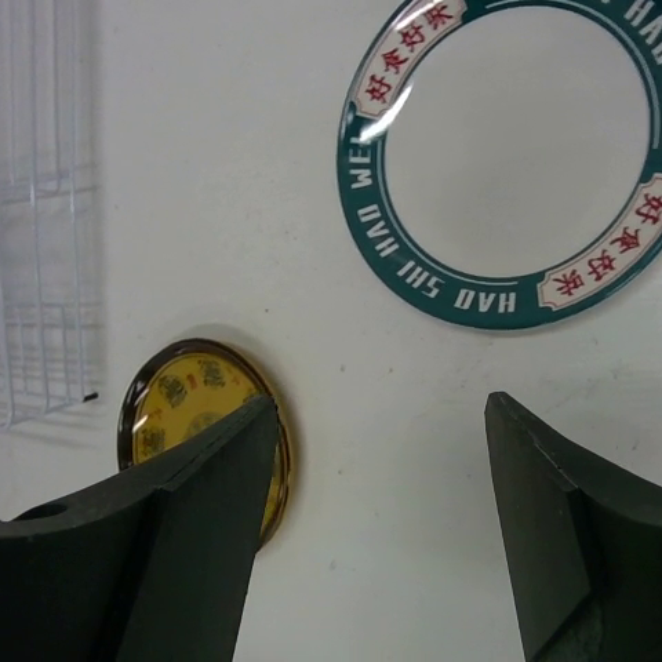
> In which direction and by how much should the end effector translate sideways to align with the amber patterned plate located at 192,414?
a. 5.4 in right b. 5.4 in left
b.
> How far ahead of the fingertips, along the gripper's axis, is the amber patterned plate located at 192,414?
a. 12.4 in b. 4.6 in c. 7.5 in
b.
